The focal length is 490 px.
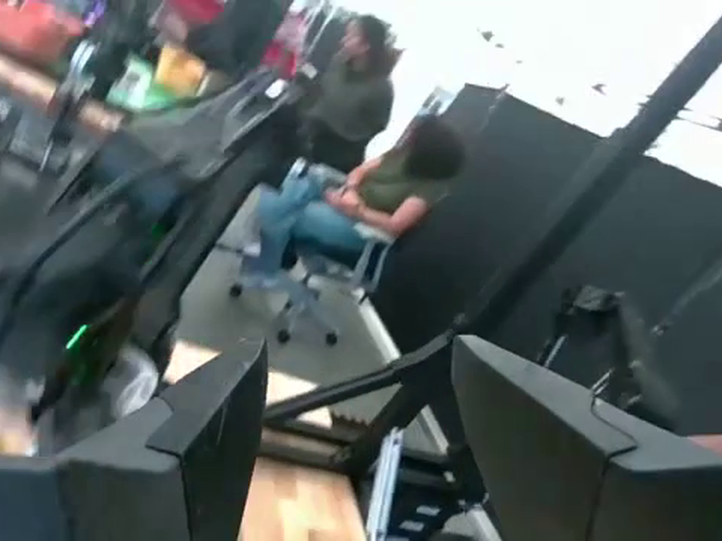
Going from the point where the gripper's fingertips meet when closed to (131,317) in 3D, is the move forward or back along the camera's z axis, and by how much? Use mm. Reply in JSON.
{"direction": "forward", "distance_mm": 235}

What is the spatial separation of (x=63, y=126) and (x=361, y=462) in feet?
3.799

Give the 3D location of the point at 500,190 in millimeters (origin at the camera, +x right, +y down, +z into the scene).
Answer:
(800, -465, 2892)

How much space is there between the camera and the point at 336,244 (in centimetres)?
244.9

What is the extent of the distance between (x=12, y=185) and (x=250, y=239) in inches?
42.73

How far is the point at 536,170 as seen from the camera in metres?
2.737

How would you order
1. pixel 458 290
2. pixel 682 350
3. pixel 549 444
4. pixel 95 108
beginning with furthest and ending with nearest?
pixel 458 290, pixel 682 350, pixel 95 108, pixel 549 444

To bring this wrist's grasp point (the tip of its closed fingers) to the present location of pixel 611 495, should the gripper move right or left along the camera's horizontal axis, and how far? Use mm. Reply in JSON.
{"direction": "right", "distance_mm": 29}

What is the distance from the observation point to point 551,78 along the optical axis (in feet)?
13.311

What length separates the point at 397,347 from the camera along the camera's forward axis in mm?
3112

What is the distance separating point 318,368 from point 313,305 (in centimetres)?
52.4

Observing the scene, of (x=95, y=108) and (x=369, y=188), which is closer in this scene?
(x=95, y=108)

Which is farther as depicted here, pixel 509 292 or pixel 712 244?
pixel 712 244

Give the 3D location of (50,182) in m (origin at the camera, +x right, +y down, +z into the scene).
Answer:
(-1.452, -0.412, 2.164)

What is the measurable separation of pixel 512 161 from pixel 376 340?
1.369m

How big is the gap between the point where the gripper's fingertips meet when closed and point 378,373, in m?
0.528

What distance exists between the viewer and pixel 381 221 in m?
2.389

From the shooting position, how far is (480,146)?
317.1 cm

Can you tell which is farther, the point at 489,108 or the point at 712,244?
the point at 489,108

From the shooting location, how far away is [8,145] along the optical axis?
208.6 cm

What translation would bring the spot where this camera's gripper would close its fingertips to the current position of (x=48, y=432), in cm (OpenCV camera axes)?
(-21.8, 9.3, 21.0)

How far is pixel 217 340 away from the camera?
7.378 ft

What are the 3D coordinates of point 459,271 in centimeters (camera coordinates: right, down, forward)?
(57.3, 0.5, 292.0)

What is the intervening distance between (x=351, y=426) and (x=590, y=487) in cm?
74.2

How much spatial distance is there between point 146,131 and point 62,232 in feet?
0.275

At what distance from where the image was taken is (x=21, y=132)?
2.155 meters

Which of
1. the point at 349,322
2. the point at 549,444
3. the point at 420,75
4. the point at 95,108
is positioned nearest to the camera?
the point at 549,444
